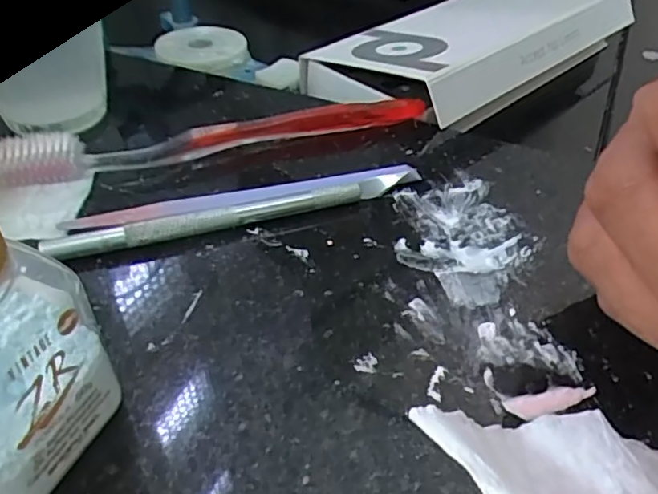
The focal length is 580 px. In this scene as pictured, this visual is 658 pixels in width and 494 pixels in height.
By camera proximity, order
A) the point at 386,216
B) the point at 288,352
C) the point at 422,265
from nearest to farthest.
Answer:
1. the point at 288,352
2. the point at 422,265
3. the point at 386,216

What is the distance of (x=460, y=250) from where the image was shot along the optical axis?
20.7 centimetres

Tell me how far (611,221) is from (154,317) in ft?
0.43

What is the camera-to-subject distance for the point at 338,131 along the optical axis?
266mm

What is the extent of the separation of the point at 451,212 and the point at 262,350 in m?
0.10

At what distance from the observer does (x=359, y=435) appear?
152 millimetres

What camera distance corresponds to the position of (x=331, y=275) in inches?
7.73

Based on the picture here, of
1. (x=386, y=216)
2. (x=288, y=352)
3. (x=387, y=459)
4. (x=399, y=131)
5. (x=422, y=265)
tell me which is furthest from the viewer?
(x=399, y=131)

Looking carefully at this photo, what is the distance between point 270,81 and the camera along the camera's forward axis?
0.33 m

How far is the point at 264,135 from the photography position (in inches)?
10.03

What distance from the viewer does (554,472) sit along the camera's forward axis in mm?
116

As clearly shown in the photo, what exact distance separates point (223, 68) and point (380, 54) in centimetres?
9.7

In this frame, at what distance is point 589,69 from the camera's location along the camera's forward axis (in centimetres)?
39.8

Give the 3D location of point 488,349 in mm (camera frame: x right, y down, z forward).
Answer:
(48, 31, 174)

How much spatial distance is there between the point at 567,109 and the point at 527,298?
0.23 meters

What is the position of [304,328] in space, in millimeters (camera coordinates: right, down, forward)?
(-8, 25, 179)

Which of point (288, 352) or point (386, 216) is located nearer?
point (288, 352)

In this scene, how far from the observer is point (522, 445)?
0.396 feet

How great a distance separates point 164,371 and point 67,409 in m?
0.04

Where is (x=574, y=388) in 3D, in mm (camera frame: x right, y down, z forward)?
(69, 40, 163)

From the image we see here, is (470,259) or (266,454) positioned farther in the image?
(470,259)

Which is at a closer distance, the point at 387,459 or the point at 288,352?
the point at 387,459

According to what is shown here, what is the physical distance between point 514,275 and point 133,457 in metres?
0.13
